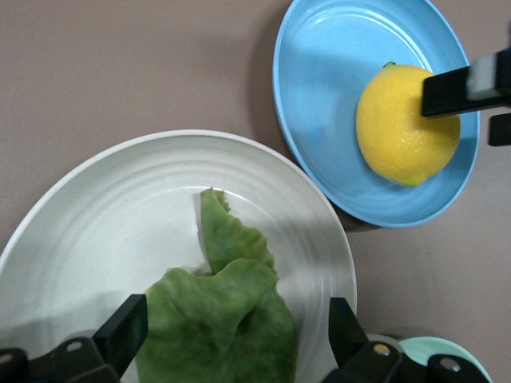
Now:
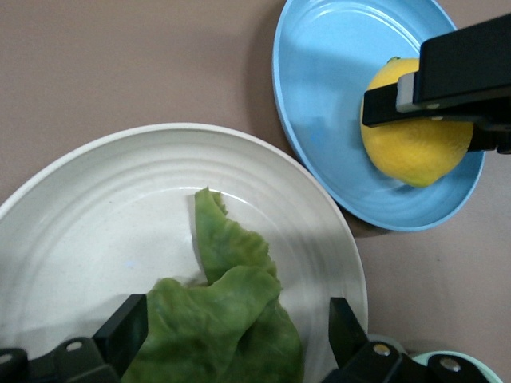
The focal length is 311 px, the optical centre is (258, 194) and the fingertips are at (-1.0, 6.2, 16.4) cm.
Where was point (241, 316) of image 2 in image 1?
[241, 303]
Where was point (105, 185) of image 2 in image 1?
[121, 185]
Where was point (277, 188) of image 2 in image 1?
[276, 187]
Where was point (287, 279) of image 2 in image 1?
[284, 270]
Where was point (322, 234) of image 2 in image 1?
[317, 229]
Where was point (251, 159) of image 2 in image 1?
[252, 161]
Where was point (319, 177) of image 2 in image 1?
[314, 177]
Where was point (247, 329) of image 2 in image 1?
[247, 313]
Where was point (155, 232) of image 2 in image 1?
[165, 227]
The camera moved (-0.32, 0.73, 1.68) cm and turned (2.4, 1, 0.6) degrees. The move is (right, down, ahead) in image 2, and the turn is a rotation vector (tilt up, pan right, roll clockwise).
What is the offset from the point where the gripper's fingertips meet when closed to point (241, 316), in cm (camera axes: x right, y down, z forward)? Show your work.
Same point in image 1: (241, 303)
Lens distortion: small
Corrected for the turn = (241, 303) rotated by (-2.4, -1, -0.6) degrees = (236, 318)
Parallax in x = 236 − 241 = -5 px, too small to triangulate
Depth by eye ≈ 15.1 cm
Right of the camera = (x − centre x) × depth / focal length = (241 − 258) × 15.1 / 311 = -0.8 cm
Down from the camera = (y − centre y) × depth / focal length = (316 − 194) × 15.1 / 311 = 5.9 cm
From the fingertips = (right, down, depth) − fingertips = (-0.8, 5.9, 15.1) − (-1.0, 6.2, 16.4) = (0.2, -0.3, -1.3) cm
Between the fingers? yes
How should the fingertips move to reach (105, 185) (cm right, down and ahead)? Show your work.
Same point in image 1: (121, 185)
Lens distortion: small
Corrected for the turn = (121, 185) rotated by (-2.4, -1, -0.6) degrees = (114, 199)
Parallax in y = 199 − 185 = 14 px
Pixels from centre = 199 − 194 = 5 px
Depth = (focal length × move down − pixels from centre × move ahead) / parallax = (311 × 0.73 − 5 × 1.68) / 14 = (227.03 − 8.4) / 14 = 218.63 / 14 = 15.6 cm
Right of the camera = (x − centre x) × depth / focal length = (105 − 258) × 15.6 / 311 = -7.7 cm
Down from the camera = (y − centre y) × depth / focal length = (185 − 194) × 15.6 / 311 = -0.5 cm
From the fingertips = (right, down, depth) − fingertips = (-7.7, -0.5, 15.6) − (-1.0, 6.2, 16.4) = (-6.7, -6.7, -0.8) cm
Between the fingers? no
